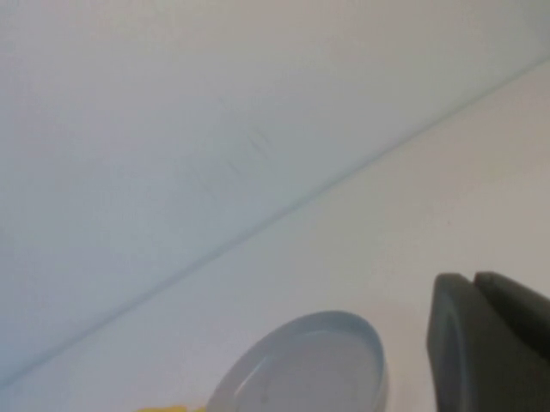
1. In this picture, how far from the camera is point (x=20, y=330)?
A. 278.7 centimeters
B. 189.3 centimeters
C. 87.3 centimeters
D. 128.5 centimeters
C. 87.3 centimeters
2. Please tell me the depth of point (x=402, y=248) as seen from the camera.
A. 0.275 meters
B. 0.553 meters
B. 0.553 meters
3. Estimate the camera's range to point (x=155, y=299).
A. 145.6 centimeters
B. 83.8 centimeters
B. 83.8 centimeters
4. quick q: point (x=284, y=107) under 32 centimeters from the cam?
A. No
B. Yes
A. No
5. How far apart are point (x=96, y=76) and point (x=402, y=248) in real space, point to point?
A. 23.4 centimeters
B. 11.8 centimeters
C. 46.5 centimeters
C. 46.5 centimeters
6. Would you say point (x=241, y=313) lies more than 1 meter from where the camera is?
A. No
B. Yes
A. No
